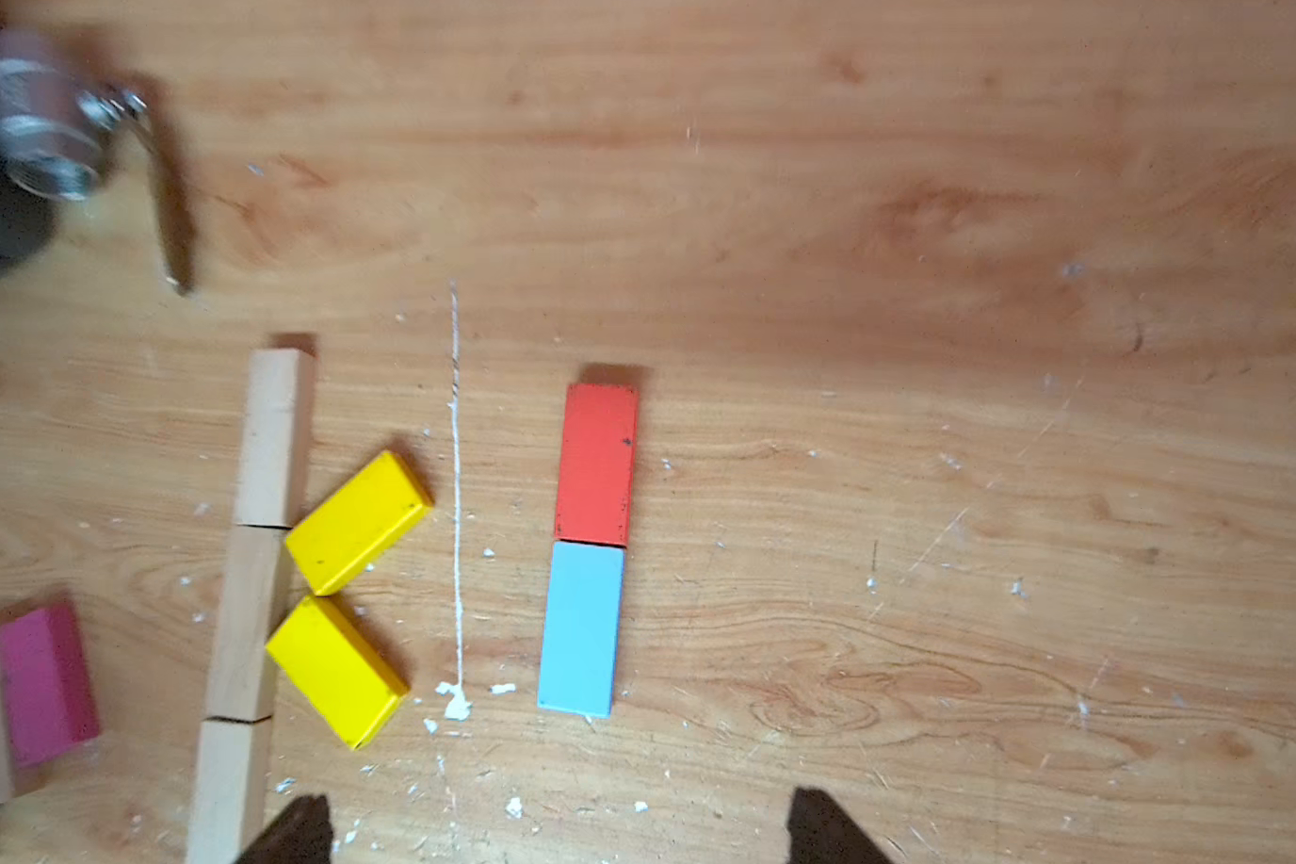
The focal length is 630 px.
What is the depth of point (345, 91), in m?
0.326
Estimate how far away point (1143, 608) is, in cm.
23.0
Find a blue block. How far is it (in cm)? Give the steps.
Location: (590, 565)
Endpoints: (545, 625), (616, 632)
Size in the image = sqrt((616 - 545)^2 + (632 - 625)^2) = 71 px
Physical size ≈ 2.8 cm
Depth = focal length * physical size / size in the image = 630 * 2.8 / 71 = 24.8 cm
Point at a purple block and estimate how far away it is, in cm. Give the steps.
Location: (49, 699)
Endpoints: (28, 614), (60, 754)
Size in the image = sqrt((60 - 28)^2 + (754 - 614)^2) = 144 px
Physical size ≈ 6.2 cm
Depth = focal length * physical size / size in the image = 630 * 6.2 / 144 = 27.1 cm
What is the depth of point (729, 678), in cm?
25.1
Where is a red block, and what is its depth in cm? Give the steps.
Location: (602, 404)
Endpoints: (590, 542), (603, 385)
Size in the image = sqrt((603 - 590)^2 + (542 - 385)^2) = 158 px
Physical size ≈ 6.1 cm
Depth = focal length * physical size / size in the image = 630 * 6.1 / 158 = 24.3 cm
